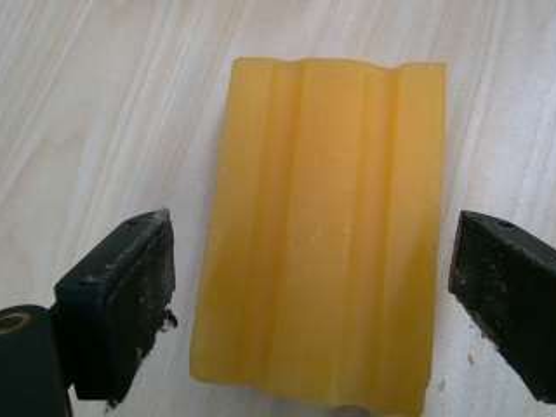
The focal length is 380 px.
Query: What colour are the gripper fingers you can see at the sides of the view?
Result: The gripper fingers are black.
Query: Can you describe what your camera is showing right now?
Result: A yellowish-orange block with lengthwise grooves lies on a pale wood-grain surface between two dark gripper fingers.
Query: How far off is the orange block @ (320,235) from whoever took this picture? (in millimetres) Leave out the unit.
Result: 112
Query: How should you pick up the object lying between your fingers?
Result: Grip it gently by its long sides.
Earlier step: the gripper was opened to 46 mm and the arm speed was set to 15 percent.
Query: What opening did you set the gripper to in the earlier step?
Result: The gripper was opened to 46 mm.
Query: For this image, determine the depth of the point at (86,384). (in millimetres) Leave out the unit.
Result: 69
